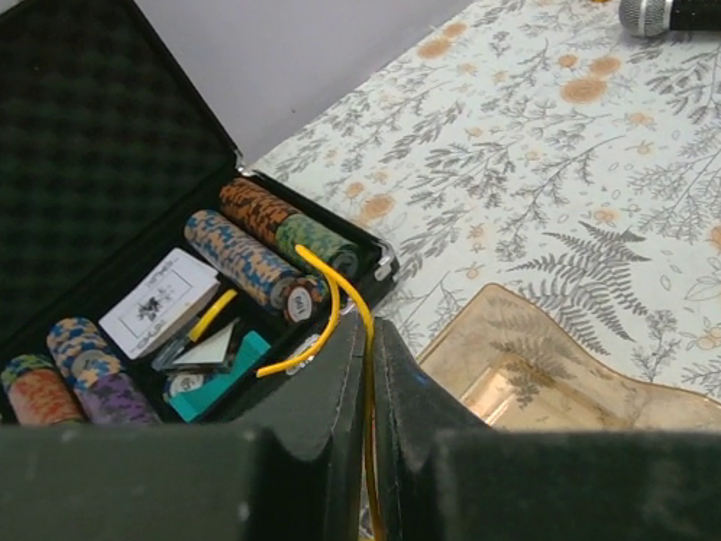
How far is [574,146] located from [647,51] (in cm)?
14.6

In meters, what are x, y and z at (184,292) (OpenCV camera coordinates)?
(-0.146, 0.019, 0.477)

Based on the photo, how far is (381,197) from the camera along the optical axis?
1.699 ft

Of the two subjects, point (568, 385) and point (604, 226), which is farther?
point (604, 226)

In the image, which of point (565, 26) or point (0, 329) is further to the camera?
point (565, 26)

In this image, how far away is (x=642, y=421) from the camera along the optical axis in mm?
320

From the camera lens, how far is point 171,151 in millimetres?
523

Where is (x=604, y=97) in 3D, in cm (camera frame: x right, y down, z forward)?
(22.2, -15.7, 50.6)

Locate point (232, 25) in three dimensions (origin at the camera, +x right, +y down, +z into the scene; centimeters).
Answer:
(-12.7, -24.3, 56.0)

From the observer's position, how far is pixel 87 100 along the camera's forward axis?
1.554 feet

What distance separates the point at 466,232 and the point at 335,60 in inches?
11.99

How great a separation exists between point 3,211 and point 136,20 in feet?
0.628

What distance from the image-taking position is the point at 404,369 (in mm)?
103

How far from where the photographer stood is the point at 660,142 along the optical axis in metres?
0.449

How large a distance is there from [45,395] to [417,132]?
1.302ft

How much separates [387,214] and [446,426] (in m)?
0.428

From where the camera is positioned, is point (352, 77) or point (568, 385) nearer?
point (568, 385)

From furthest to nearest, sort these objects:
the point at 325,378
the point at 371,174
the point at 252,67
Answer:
the point at 252,67
the point at 371,174
the point at 325,378

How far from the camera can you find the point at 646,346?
34.8 cm

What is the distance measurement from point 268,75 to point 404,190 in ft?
0.705

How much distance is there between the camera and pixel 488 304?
0.337 meters

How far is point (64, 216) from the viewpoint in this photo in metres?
0.489

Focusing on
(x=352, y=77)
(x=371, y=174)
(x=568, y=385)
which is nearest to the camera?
(x=568, y=385)
